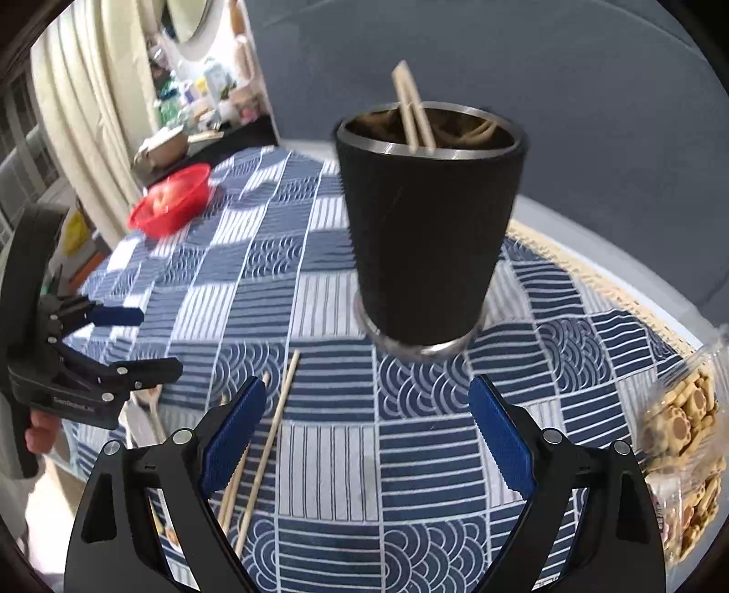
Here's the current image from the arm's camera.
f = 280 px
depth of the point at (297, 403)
approx. 206 mm
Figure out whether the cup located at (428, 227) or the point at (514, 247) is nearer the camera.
the cup located at (428, 227)
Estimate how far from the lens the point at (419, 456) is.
approx. 172 mm
